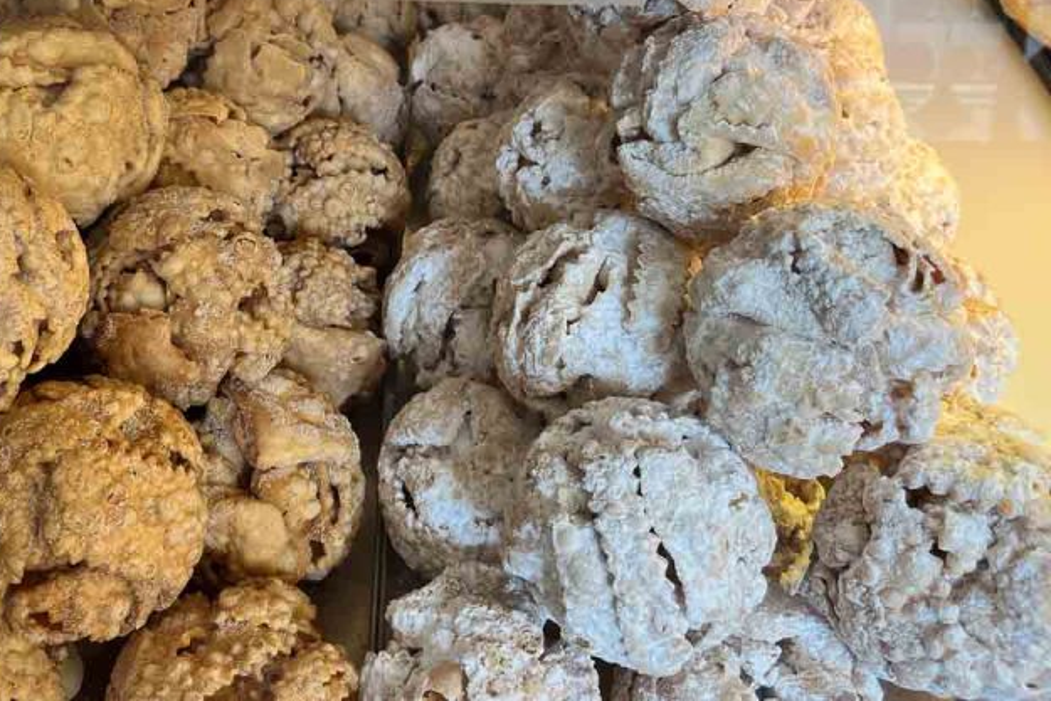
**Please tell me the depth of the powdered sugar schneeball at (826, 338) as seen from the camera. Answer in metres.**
About 0.524 m

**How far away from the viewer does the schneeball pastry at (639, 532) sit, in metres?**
About 0.526 m

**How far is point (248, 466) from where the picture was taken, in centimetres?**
About 60.9 cm

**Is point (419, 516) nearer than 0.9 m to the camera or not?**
Yep

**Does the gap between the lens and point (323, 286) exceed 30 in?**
Nope

